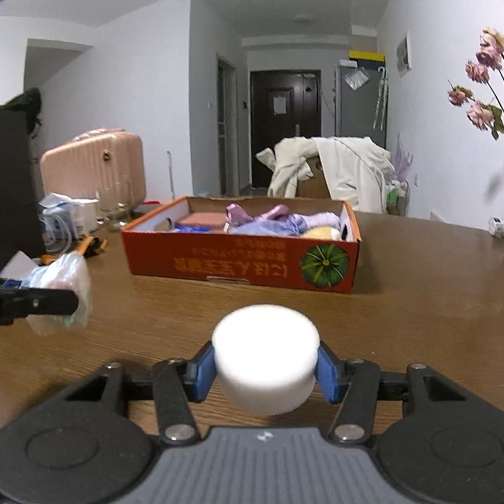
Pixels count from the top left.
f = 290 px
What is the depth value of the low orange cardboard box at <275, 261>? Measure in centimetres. From where the picture was taken, the low orange cardboard box at <275, 261> is about 35.2 centimetres away.
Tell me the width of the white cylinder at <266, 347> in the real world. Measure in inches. For the white cylinder at <266, 347>, the width is 1.7 inches.
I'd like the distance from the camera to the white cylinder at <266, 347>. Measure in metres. Relative to the camera, the white cylinder at <266, 347> sits at a depth of 0.119 metres.
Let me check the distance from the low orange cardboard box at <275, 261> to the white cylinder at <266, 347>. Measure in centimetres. A straight line from the low orange cardboard box at <275, 261> to the white cylinder at <266, 347> would be 23.8 centimetres long.
